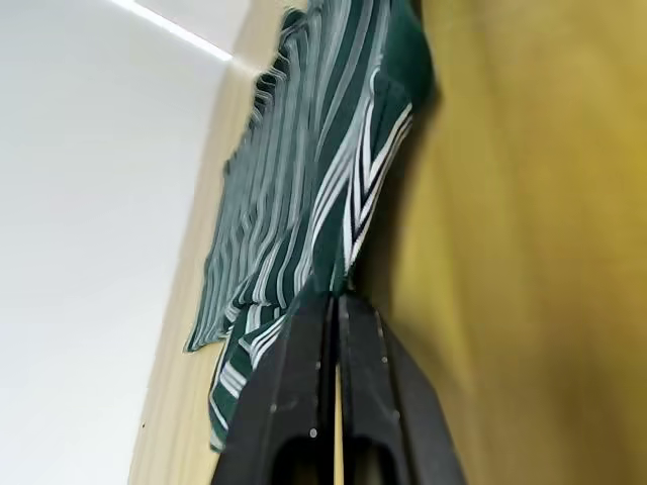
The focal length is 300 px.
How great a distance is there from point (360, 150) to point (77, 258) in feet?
2.18

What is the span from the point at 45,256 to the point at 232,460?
0.69 metres

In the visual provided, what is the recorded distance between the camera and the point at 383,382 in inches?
2.34

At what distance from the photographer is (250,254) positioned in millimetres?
233

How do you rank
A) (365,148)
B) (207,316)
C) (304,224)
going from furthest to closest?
(207,316)
(304,224)
(365,148)

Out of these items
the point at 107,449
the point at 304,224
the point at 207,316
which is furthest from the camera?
the point at 107,449

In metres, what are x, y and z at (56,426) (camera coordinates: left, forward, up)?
(0.431, 0.478, -0.260)

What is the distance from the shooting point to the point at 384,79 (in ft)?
0.34

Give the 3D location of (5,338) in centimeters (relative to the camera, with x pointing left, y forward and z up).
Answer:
(50.3, 46.8, -11.9)

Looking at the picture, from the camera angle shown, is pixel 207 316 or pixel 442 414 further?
pixel 207 316

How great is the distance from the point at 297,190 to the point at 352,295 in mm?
117

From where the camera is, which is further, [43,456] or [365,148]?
[43,456]

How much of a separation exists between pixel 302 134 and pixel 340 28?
0.199 ft

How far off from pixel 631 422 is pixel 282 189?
0.19 m

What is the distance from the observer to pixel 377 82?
10.4 centimetres

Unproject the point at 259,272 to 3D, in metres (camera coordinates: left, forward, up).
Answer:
(0.045, 0.199, -0.006)

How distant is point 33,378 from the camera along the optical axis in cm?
47.5

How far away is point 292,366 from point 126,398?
0.64 meters

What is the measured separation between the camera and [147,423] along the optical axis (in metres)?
0.52

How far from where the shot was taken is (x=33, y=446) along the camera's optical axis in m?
0.45

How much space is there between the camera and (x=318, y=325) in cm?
7.3

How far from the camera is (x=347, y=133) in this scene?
12.2 cm

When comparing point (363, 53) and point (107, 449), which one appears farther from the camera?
point (107, 449)
